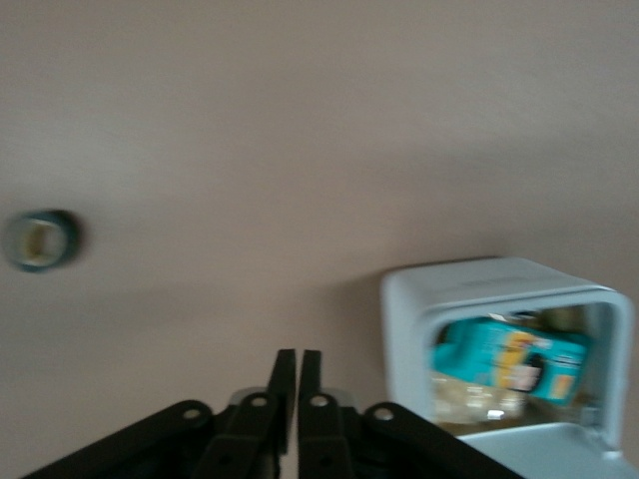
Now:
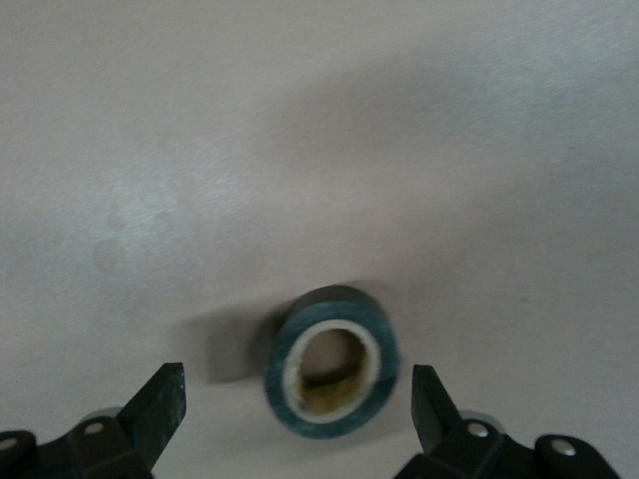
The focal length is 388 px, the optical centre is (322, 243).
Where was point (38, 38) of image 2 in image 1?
out of view
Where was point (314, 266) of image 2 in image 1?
[48, 204]
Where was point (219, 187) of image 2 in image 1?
[7, 160]
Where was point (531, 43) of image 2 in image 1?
[147, 131]
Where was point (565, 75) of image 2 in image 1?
[160, 146]
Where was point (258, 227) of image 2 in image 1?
[23, 181]
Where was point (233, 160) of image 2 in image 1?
[15, 149]
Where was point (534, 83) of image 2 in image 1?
[147, 146]
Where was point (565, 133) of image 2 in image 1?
[159, 169]
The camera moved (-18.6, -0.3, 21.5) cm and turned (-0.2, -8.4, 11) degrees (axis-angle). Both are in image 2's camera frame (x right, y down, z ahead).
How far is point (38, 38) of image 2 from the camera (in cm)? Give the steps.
In image 1: out of view, so can't triangulate
Depth by eye ≈ 13.6 cm
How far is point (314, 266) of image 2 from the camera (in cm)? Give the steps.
In image 1: (48, 204)
Lens distortion: small
Without the rotation = (48, 204) rotated by (0.2, 8.4, -11) degrees = (123, 249)
Shift in x = 123 − 314 = -191 px
Pixels from centre = 123 − 322 = -199 px
Depth = (focal length × move right − pixels from centre × move ahead) / shift = (388 × (-18.6) − (-199) × 21.5) / (-191) = (-7216.8 − (-4278.5)) / (-191) = -2938.3 / (-191) = 15.4 cm
